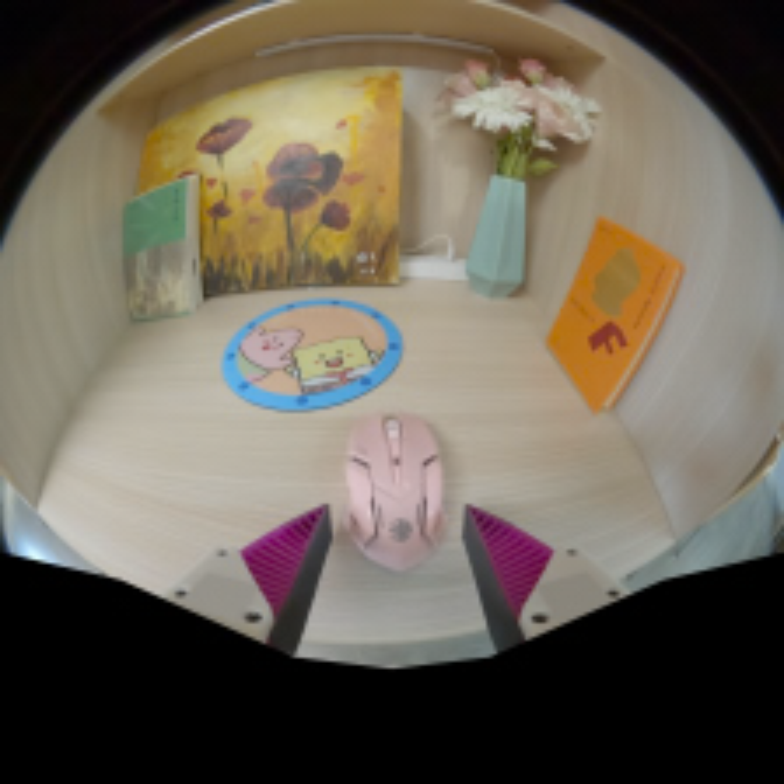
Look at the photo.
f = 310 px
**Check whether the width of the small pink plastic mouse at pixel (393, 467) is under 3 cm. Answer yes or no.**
No

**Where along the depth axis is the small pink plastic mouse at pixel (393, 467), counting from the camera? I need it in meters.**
0.191 m

